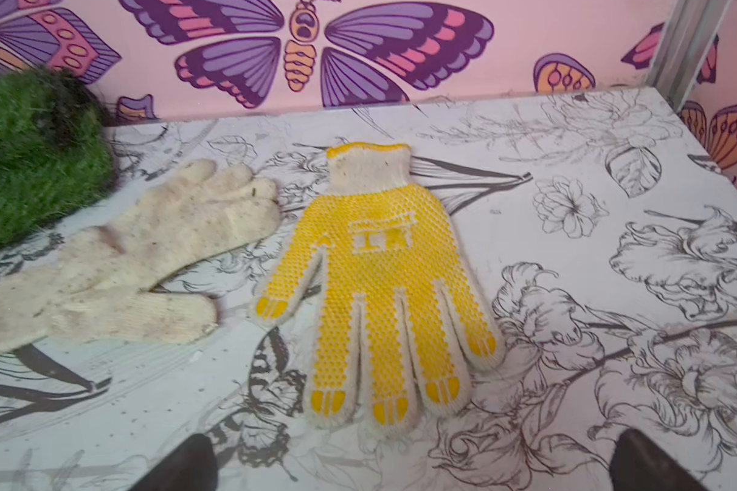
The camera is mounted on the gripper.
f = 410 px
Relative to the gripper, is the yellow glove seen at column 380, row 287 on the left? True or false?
true

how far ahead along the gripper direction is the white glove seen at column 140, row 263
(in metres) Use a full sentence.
The white glove seen at column 140, row 263 lies ahead of the gripper tips, along the gripper axis, by 0.197 metres.

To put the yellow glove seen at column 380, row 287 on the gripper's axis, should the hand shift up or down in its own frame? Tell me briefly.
It's down in the gripper's frame.

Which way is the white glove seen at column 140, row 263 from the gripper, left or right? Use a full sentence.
To reach the white glove seen at column 140, row 263, the hand has to go left.

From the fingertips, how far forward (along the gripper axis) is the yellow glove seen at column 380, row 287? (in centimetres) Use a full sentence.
Along the gripper's pointing direction, the yellow glove seen at column 380, row 287 lies ahead of the fingertips by 17.3 centimetres.

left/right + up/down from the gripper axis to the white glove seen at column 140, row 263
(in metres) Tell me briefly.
Move 0.205 metres to the left and 0.074 metres down.

